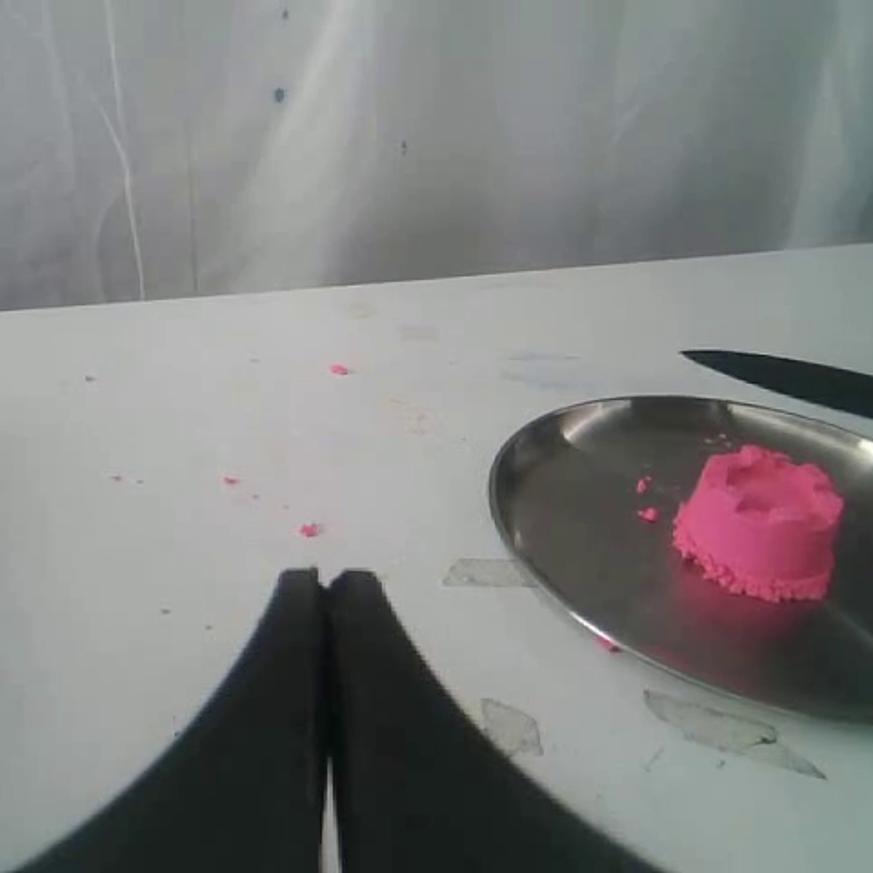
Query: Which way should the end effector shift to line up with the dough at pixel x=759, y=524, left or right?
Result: right
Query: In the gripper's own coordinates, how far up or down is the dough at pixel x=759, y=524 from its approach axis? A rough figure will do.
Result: 12 centimeters down
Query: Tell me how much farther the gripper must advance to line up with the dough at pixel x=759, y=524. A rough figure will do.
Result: around 25 centimeters
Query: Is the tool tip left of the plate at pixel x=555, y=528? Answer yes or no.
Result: yes
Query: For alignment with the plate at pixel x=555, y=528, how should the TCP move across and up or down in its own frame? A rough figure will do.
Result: 11 centimeters to the right, 14 centimeters down
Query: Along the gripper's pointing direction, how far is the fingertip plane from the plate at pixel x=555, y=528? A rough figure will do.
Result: around 28 centimeters
